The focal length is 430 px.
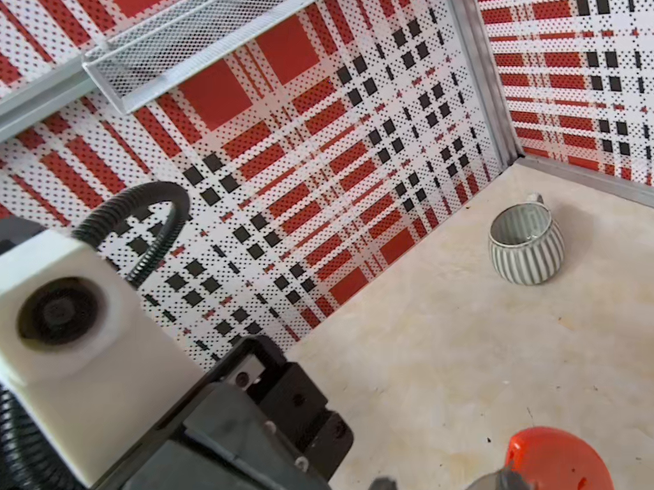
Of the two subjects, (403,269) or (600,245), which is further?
(403,269)

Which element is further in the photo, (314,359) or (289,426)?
(314,359)

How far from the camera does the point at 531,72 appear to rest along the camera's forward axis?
0.665 metres

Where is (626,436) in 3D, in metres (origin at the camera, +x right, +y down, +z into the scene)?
(0.281, 0.170, 0.341)

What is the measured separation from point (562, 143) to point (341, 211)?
408mm

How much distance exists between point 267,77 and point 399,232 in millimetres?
330

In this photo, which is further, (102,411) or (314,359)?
(314,359)

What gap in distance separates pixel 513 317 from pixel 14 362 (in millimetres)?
497

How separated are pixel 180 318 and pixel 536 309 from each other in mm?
535

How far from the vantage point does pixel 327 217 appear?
75.9 centimetres

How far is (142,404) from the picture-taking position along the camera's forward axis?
0.598 ft

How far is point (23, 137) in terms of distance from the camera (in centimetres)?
60.9

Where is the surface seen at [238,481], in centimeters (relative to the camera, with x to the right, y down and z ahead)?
(-2.6, 7.0, 14.4)

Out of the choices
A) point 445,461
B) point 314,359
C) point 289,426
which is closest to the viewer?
point 289,426

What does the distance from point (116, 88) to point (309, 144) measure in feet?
0.852

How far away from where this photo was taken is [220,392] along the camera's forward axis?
17.6 cm

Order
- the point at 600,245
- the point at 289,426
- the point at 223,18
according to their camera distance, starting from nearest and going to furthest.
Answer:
the point at 289,426 < the point at 600,245 < the point at 223,18

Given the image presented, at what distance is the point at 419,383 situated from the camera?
1.733 feet

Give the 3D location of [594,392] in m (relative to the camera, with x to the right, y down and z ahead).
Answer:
(0.277, 0.144, 0.386)

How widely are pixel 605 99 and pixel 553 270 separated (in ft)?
0.871

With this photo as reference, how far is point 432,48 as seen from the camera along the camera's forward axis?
2.361 feet

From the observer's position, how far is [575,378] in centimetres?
41.0

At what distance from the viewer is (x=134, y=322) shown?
0.564ft
